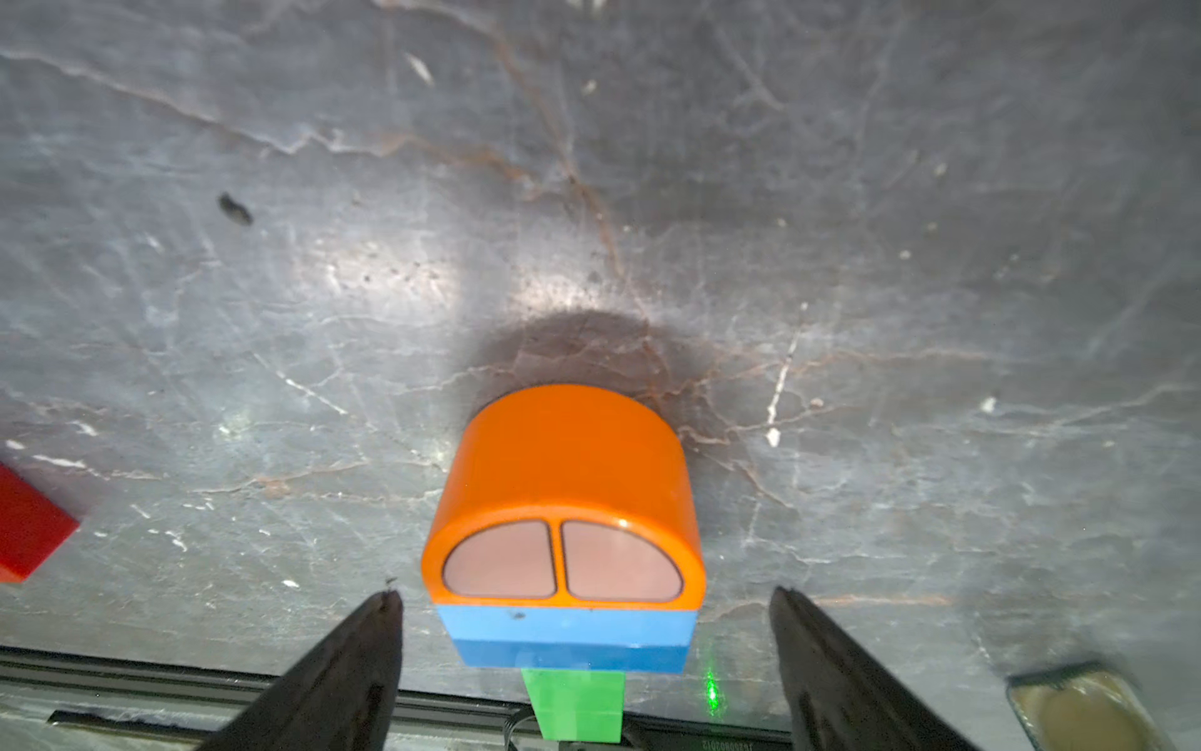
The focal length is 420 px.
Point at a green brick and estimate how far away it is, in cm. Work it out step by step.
Location: (577, 699)
Edge pixels: (531, 703), (623, 707)
Apparent span = √((623 − 531)² + (707 − 703)²) = 92 px
Physical span ≈ 3.1 cm
Distance = focal length × physical span ÷ apparent span = 420 × 3.1 ÷ 92 = 14.2 cm
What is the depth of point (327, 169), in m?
0.072
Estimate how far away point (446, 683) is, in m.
0.232
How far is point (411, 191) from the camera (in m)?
0.074
